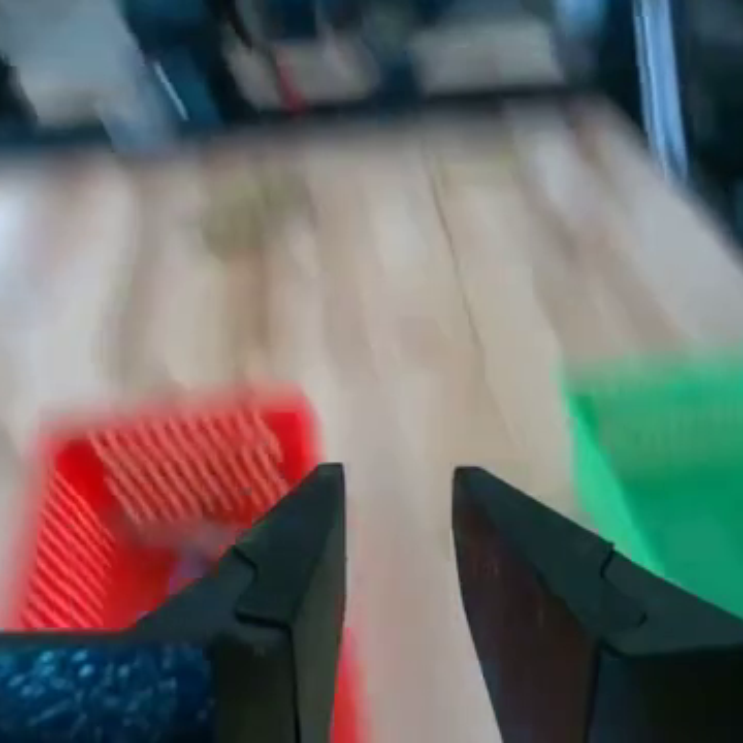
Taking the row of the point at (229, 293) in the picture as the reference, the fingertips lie below it.
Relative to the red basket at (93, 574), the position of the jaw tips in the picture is higher.
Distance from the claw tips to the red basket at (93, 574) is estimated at 0.209 meters.
